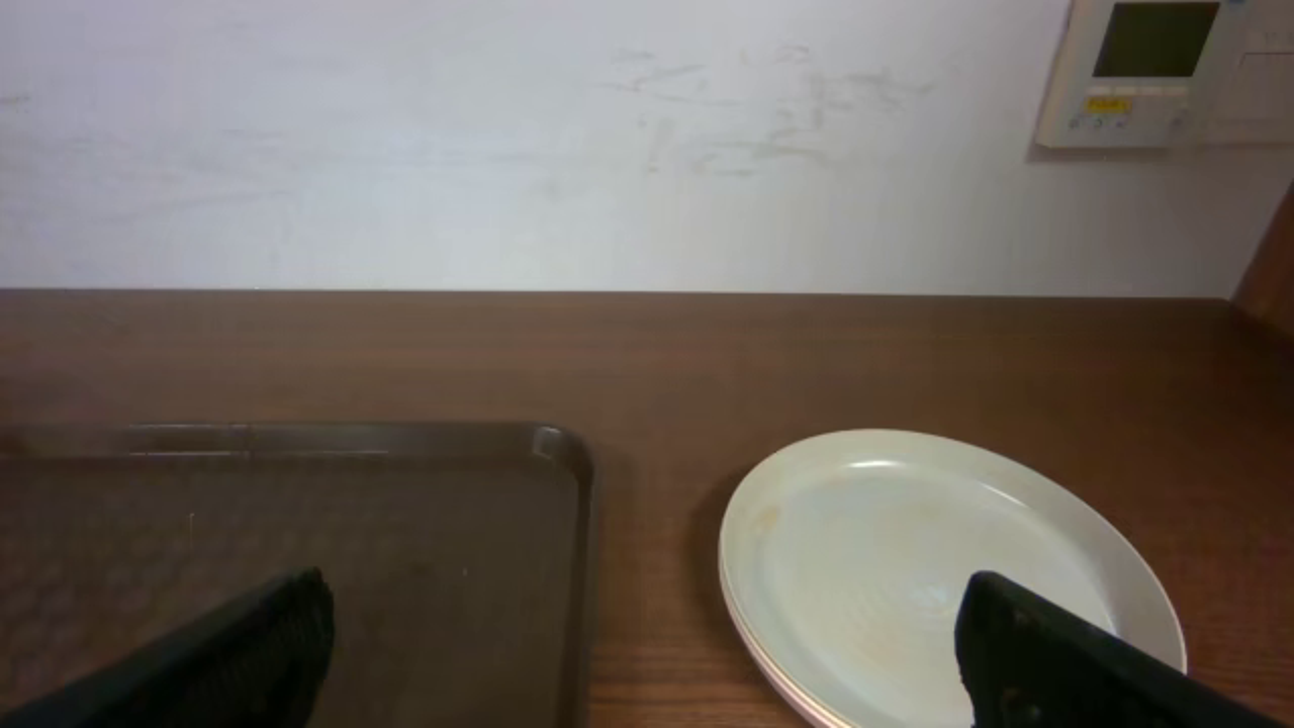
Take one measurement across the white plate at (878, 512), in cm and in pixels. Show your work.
Physical size ≈ 19.4 cm
Edge pixels: (722, 579), (1155, 579)
Size in the image = 1155 - 722 = 433 px
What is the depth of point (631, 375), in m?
0.495
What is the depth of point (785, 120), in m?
0.557
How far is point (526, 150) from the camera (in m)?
0.570
